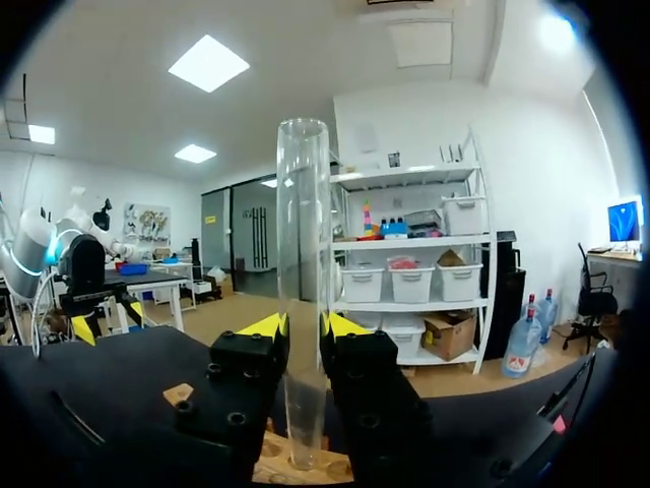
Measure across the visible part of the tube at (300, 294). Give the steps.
Physical size ≈ 2.3 cm
Edge pixels: (279, 294), (328, 294)
Size in pixels = 328 − 279 = 49 px
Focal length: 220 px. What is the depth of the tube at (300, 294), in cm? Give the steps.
Distance = focal length × physical size / size in pixels = 220 × 2.3 / 49 = 10.3 cm
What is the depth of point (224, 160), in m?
4.044
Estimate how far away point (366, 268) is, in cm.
137.7
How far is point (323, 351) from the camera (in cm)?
9.4
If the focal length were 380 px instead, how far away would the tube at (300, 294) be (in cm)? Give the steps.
Distance = focal length × physical size / size in pixels = 380 × 2.3 / 49 = 17.8 cm
